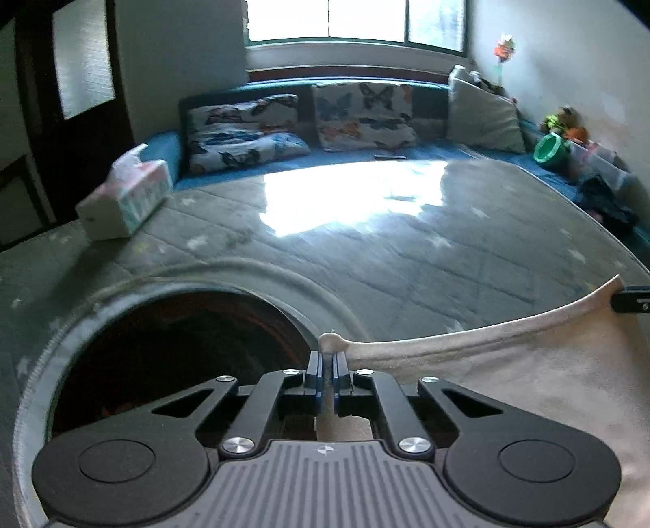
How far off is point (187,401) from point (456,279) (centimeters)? 23.0 cm.
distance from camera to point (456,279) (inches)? 9.7 in.
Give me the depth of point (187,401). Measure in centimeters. 8.0 cm.
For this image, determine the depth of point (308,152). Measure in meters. 1.416 m.
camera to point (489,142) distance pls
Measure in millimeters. 1629 mm.
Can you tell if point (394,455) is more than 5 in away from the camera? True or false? False.
